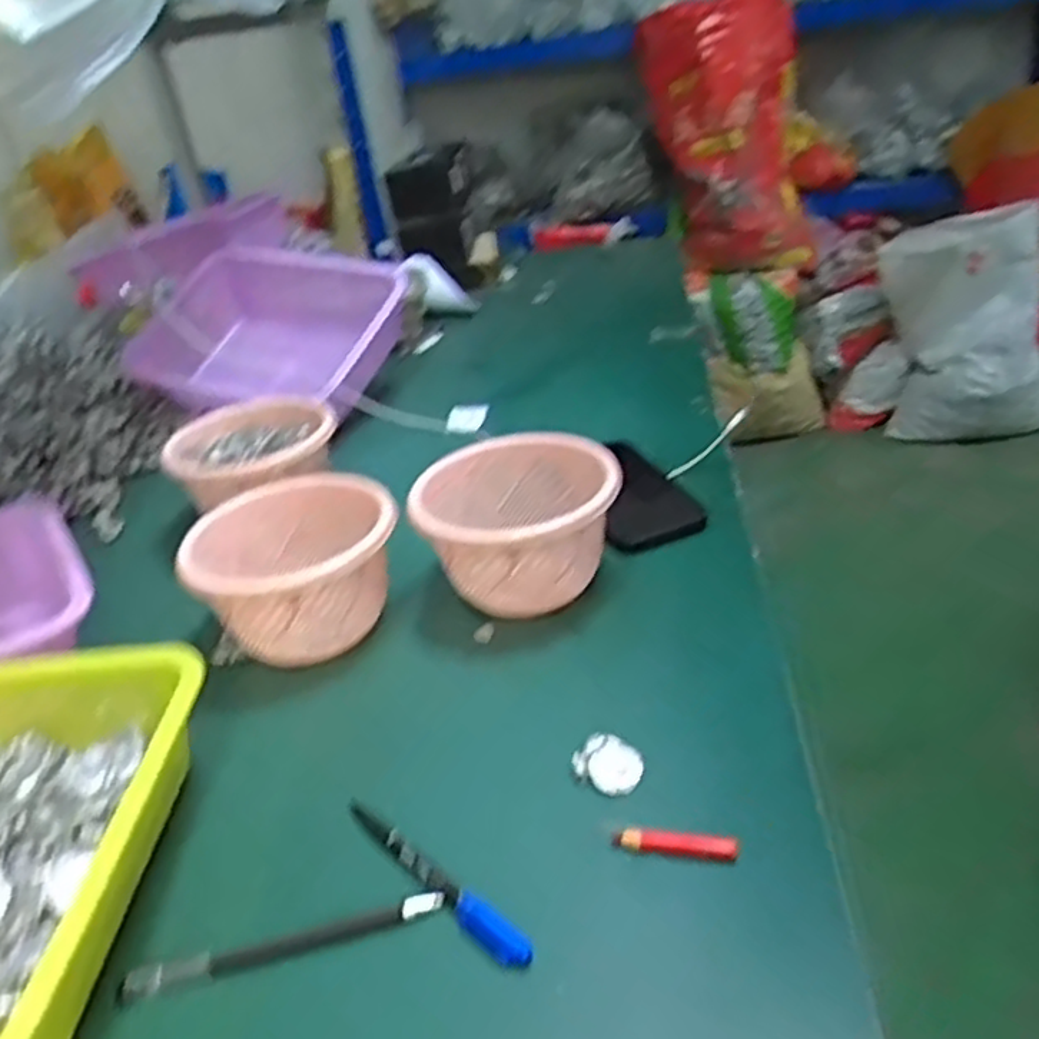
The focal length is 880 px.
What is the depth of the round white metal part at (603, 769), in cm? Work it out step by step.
Edges: (577, 749), (636, 787)
Physical span across the line of sight: about 4.0 cm
Span in pixels = sqrt((636 - 577)^2 + (787 - 749)^2) = 70 px
Depth = focal length * physical span / span in pixels = 880 * 4.0 / 70 = 50.3 cm
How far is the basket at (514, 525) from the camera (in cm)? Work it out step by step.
Edges: (406, 502), (614, 502)
Physical span across the line of sight: about 15.4 cm
Span in pixels = 614 - 406 = 208 px
Depth = focal length * physical span / span in pixels = 880 * 15.4 / 208 = 65.2 cm
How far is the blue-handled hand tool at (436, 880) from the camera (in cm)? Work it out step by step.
Edges: (350, 811), (530, 964)
Physical span across the line of sight: about 12.0 cm
Span in pixels = sqrt((530 - 350)^2 + (964 - 811)^2) = 236 px
Depth = focal length * physical span / span in pixels = 880 * 12.0 / 236 = 44.7 cm
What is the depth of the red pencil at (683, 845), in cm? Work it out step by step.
Edges: (613, 837), (739, 851)
Physical span across the line of sight: about 6.4 cm
Span in pixels = sqrt((739 - 613)^2 + (851 - 837)^2) = 127 px
Depth = focal length * physical span / span in pixels = 880 * 6.4 / 127 = 44.3 cm
